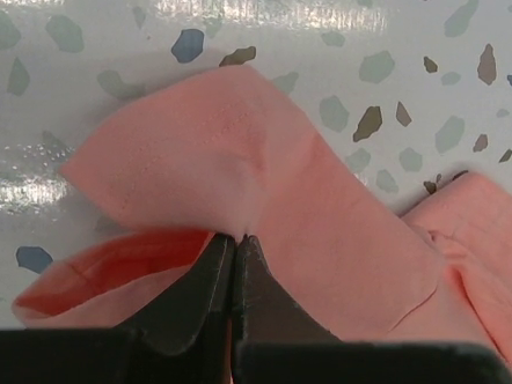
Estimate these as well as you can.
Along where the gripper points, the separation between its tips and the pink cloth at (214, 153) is 4.1cm.
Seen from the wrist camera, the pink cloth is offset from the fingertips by 1.0cm to the left.
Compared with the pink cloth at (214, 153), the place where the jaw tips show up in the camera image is lower.
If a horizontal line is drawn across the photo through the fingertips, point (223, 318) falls below it.
